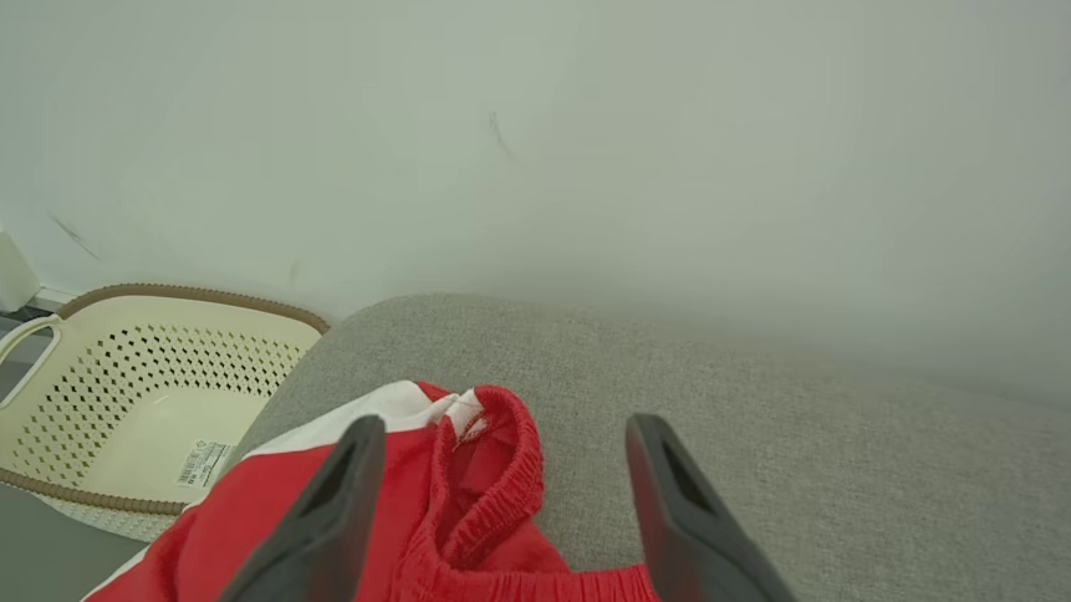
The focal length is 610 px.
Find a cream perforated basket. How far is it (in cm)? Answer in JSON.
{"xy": [113, 430], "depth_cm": 62.8}
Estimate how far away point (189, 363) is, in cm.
63.5
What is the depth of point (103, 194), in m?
0.532
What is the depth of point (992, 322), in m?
0.389
